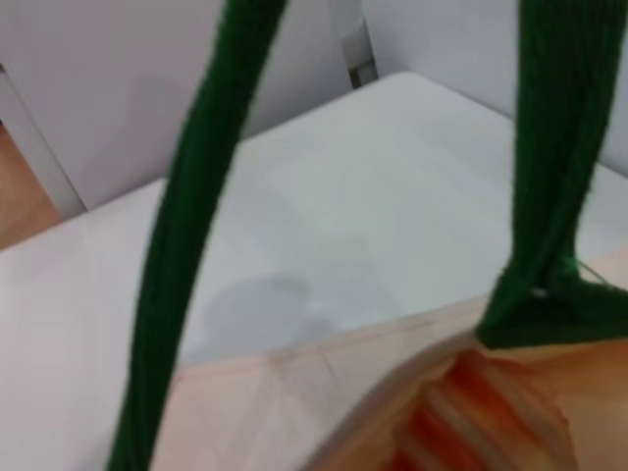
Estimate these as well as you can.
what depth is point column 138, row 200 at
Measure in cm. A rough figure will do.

68 centimetres.

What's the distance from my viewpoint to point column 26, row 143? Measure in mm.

705 millimetres.

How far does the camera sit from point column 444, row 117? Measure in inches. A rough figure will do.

25 inches.

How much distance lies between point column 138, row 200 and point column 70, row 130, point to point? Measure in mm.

122 millimetres.

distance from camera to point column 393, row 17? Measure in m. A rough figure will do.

0.73 metres.

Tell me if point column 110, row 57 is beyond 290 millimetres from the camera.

Yes.

